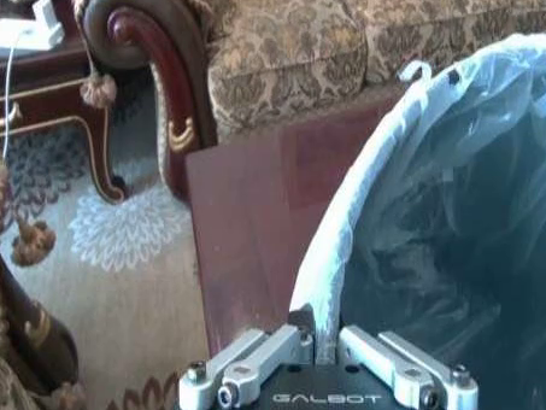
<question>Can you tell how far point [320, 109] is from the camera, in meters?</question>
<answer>1.312</answer>
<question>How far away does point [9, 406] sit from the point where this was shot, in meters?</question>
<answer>0.700</answer>
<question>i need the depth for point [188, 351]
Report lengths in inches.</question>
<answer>45.8</answer>
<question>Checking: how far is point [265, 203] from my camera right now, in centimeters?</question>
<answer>77.1</answer>
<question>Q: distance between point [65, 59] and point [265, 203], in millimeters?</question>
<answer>788</answer>
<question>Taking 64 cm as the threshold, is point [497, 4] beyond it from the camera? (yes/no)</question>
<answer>yes</answer>
